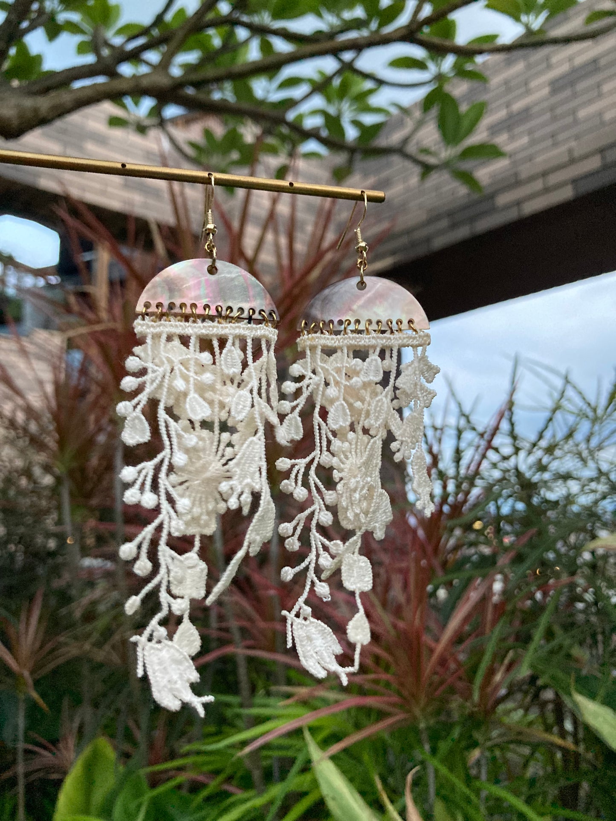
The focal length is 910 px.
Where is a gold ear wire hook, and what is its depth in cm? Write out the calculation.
Pixel: (209, 226)
Edges: (209, 172), (211, 273)
Apparent span = √((211 - 209)² + (273 - 172)²) = 101 px
Real span ≈ 2.1 cm
Distance = focal length × real span / apparent span = 910 × 2.1 / 101 = 18.9 cm
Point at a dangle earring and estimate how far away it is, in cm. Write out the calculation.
Pixel: (199, 441)
Edges: (170, 708), (211, 174)
Apparent span = √((211 - 170)² + (708 - 174)²) = 536 px
Real span ≈ 11.0 cm
Distance = focal length × real span / apparent span = 910 × 11.0 / 536 = 18.7 cm
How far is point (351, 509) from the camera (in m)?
0.20
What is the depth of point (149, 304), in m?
0.19
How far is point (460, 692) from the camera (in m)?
0.25
